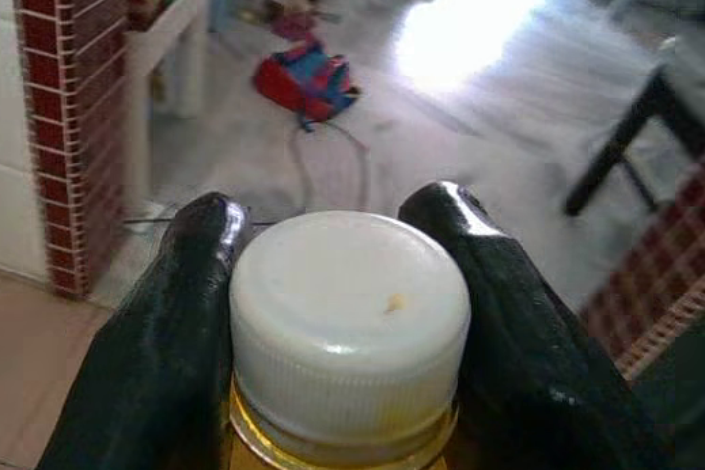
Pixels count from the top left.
(1) I'm about to grab the ribbed white plastic cap @ (352, 313). How wide is it?
Solution: 2.6 centimeters
(2) How far away from the viewer does the ribbed white plastic cap @ (352, 313) sit?
Solution: 5.9 centimeters
